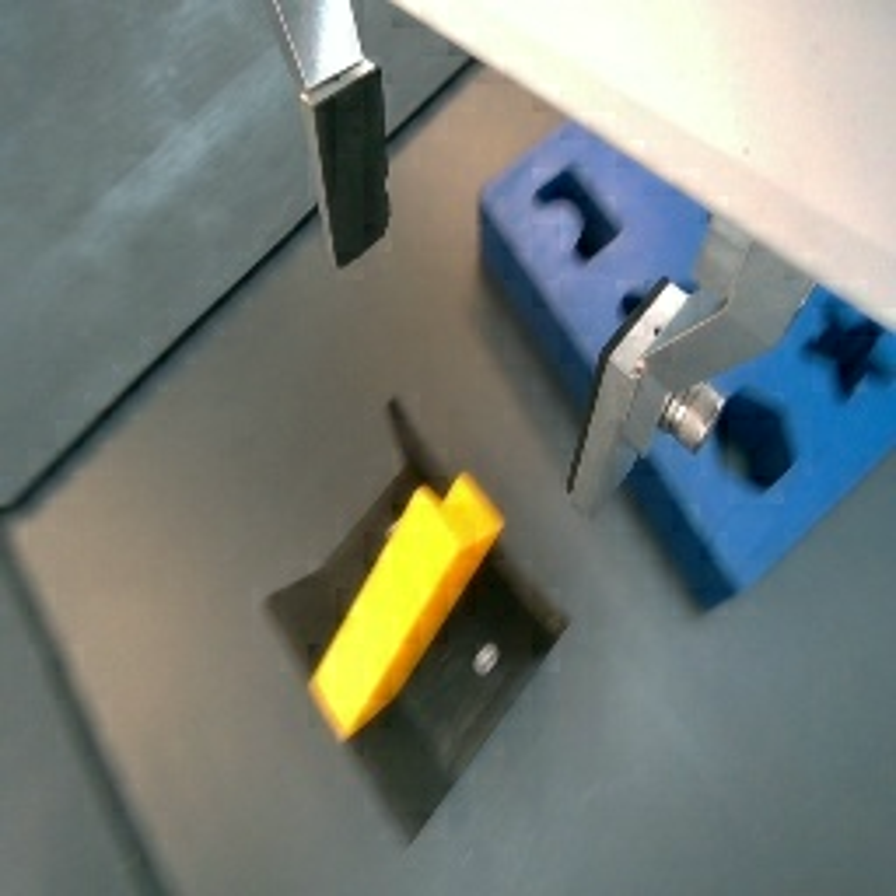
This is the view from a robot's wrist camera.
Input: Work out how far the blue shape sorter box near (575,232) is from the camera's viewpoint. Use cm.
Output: 33 cm
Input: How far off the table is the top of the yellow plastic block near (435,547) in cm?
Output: 10 cm
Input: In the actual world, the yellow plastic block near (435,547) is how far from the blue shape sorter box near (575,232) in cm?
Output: 18 cm
